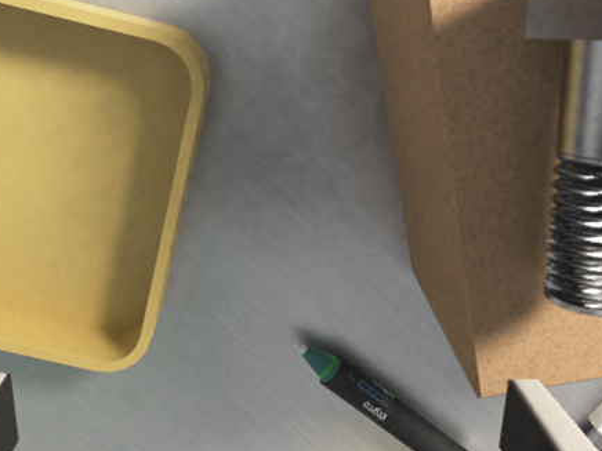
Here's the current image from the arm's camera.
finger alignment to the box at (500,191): Right: 0.056 meters and up: 0.045 meters.
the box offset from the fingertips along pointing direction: 0.023 meters.
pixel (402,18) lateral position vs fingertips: Right: 0.037 meters.
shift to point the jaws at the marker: Right: 0.053 meters and down: 0.067 meters.
